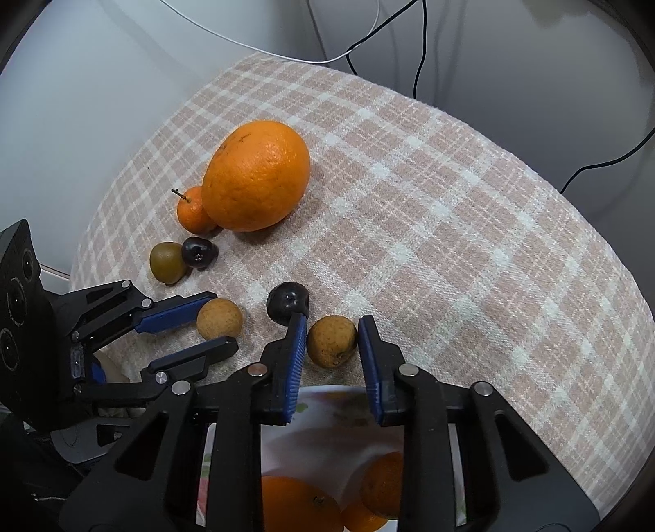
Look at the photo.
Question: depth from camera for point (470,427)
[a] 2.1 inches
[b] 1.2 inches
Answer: [a] 2.1 inches

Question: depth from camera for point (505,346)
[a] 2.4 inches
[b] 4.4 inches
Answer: [b] 4.4 inches

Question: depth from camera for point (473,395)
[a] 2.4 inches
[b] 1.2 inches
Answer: [a] 2.4 inches

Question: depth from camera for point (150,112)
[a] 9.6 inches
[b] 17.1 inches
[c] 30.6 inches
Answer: [a] 9.6 inches

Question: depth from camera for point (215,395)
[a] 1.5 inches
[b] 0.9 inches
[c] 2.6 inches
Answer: [c] 2.6 inches

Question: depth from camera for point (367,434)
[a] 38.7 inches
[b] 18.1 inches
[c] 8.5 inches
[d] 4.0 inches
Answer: [d] 4.0 inches

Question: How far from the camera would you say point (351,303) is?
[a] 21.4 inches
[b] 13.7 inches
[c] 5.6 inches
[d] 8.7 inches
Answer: [c] 5.6 inches

